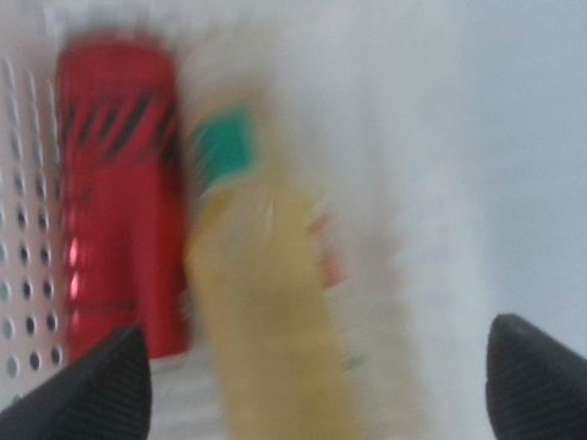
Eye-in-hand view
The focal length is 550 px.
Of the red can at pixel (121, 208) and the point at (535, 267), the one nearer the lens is the red can at pixel (121, 208).
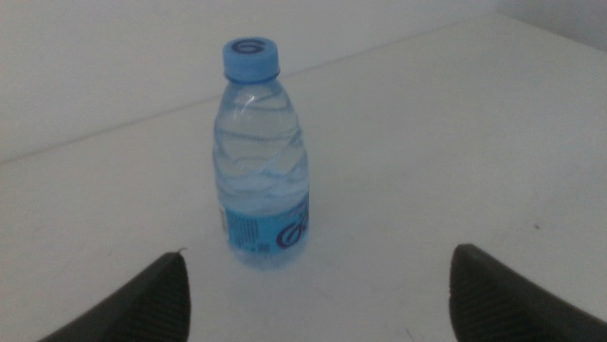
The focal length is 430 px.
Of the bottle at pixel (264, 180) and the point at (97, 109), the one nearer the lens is the bottle at pixel (264, 180).
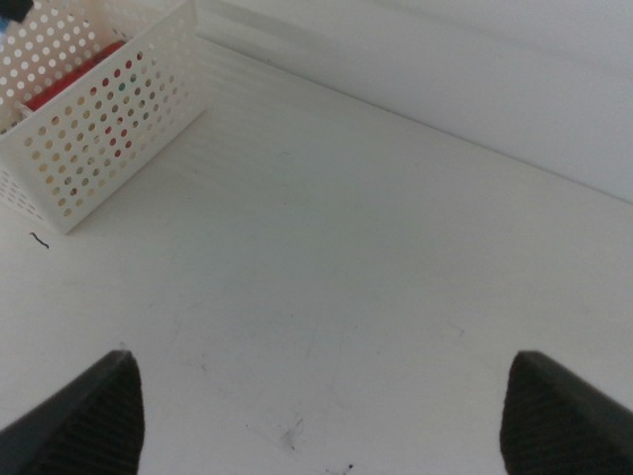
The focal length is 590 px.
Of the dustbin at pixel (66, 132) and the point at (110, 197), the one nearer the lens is the dustbin at pixel (66, 132).
